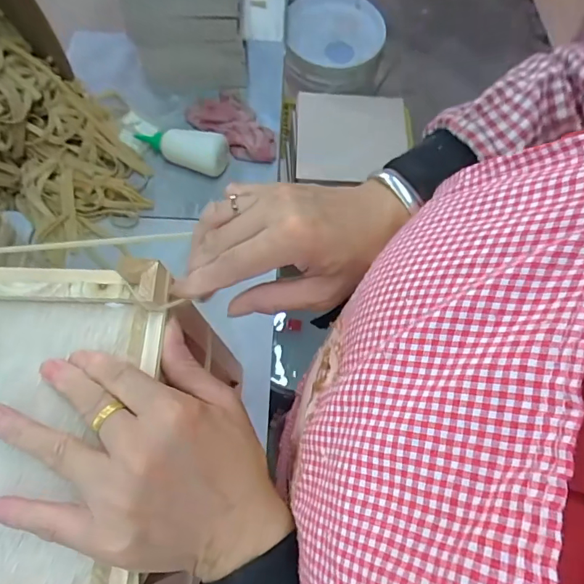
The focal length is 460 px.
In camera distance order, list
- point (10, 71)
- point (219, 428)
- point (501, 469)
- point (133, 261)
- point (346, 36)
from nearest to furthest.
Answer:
point (501, 469)
point (219, 428)
point (133, 261)
point (10, 71)
point (346, 36)

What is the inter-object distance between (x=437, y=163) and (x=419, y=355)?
172 mm

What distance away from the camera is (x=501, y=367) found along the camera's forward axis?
0.14 meters

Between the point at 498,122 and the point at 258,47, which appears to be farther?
the point at 258,47

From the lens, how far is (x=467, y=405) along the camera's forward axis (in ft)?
0.47

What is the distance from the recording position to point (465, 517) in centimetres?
12.7

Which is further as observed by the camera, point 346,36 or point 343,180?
point 346,36

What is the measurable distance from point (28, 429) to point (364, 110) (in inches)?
28.13

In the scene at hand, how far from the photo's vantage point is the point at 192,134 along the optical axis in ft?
2.36

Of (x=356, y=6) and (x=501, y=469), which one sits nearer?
(x=501, y=469)

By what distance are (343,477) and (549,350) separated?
3.21 inches

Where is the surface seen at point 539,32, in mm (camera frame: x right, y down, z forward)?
(980, -1026, 1812)

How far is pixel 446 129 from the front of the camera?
0.997 ft

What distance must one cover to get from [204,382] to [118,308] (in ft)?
0.26

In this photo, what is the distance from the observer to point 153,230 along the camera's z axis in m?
0.72

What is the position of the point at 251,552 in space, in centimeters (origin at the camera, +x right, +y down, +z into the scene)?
(-2.1, 13.4, 23.6)

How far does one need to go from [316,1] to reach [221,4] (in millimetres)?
844

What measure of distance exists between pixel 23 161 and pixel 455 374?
797 mm

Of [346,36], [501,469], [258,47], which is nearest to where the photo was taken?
[501,469]

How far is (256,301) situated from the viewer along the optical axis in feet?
0.95

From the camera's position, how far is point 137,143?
76.5cm

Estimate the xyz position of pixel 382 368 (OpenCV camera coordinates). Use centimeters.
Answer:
(3.3, 2.8, 16.9)

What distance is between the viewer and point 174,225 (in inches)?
28.48
